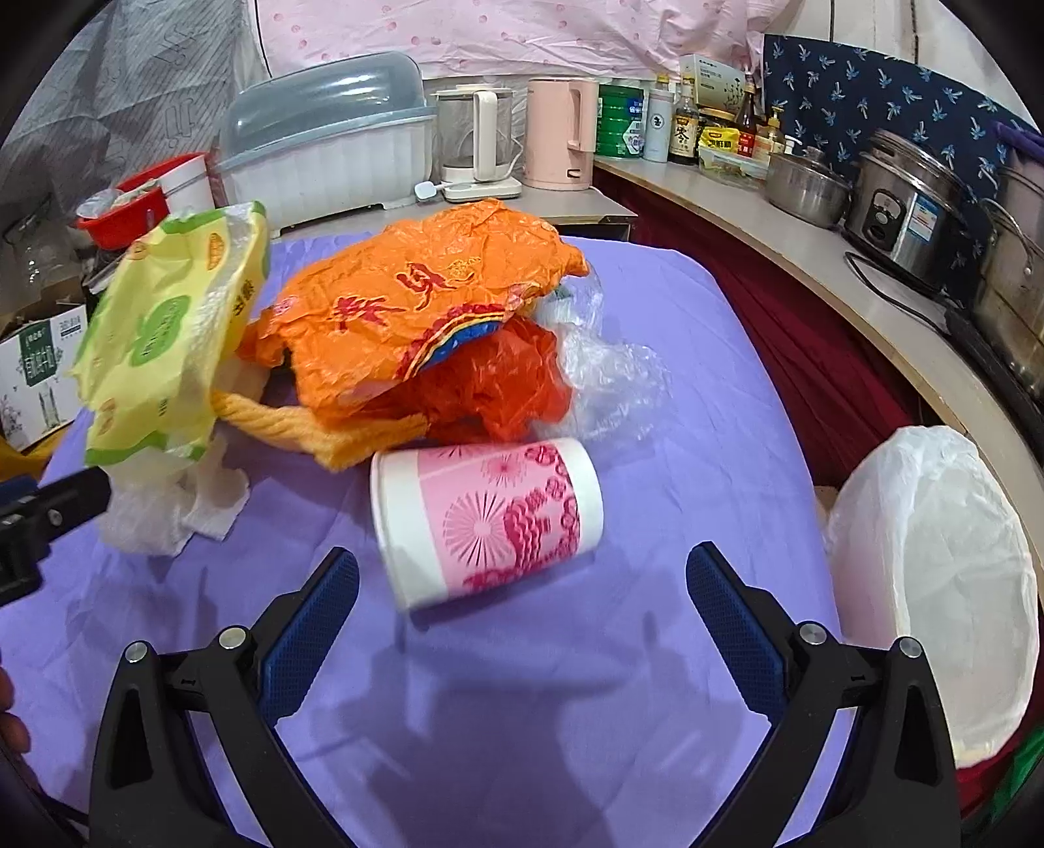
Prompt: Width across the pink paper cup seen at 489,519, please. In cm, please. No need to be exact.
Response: Roughly 6 centimetres.

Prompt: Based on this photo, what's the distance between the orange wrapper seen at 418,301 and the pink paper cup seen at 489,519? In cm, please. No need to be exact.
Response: Roughly 9 centimetres.

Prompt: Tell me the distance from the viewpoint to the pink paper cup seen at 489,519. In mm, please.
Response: Roughly 140 millimetres.

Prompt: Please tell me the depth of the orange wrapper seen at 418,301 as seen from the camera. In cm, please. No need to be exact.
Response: Roughly 15 centimetres.

